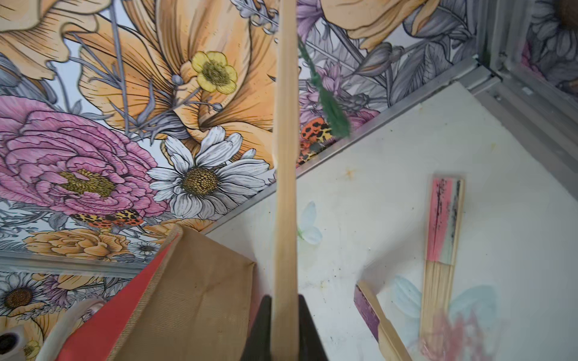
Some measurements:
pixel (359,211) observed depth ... 34.6 centimetres
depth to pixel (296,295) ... 7.0 centimetres
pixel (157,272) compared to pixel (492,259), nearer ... pixel (492,259)
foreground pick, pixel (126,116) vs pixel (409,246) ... pixel (409,246)
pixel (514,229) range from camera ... 22.8 centimetres
